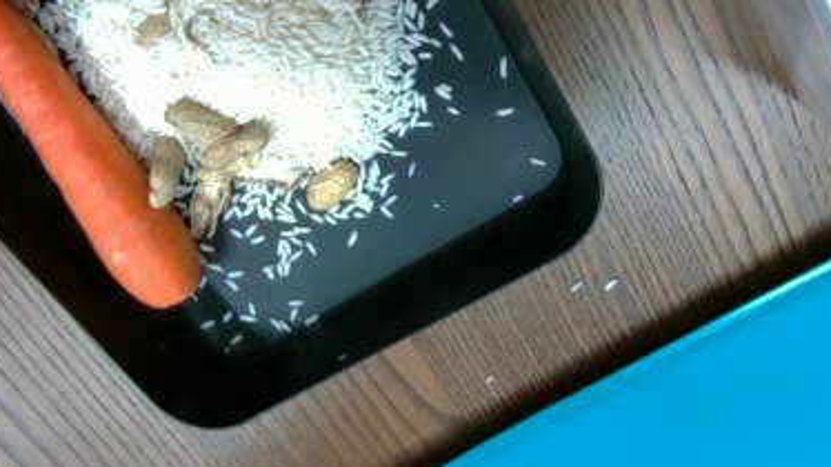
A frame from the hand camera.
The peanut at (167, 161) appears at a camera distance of 257 mm.
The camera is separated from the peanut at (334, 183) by 269 mm.
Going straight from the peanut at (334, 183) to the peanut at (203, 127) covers 49 mm.
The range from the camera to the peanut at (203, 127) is 252 mm.
